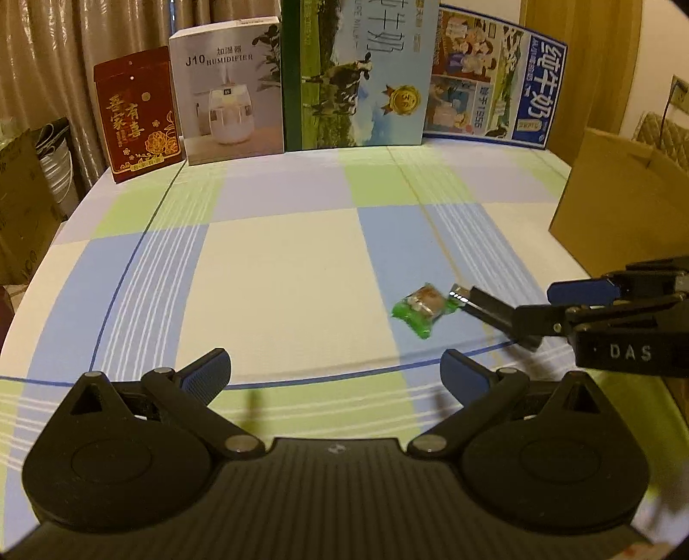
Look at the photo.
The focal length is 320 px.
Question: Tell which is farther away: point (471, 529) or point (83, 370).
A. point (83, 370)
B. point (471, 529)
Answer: A. point (83, 370)

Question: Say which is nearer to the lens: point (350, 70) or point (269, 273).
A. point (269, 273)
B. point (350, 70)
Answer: A. point (269, 273)

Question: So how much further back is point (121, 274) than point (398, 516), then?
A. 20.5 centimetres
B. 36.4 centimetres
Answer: A. 20.5 centimetres

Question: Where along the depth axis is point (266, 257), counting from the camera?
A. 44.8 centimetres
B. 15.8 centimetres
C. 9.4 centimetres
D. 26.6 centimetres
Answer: D. 26.6 centimetres

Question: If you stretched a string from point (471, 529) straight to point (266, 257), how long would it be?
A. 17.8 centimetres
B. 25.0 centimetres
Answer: B. 25.0 centimetres

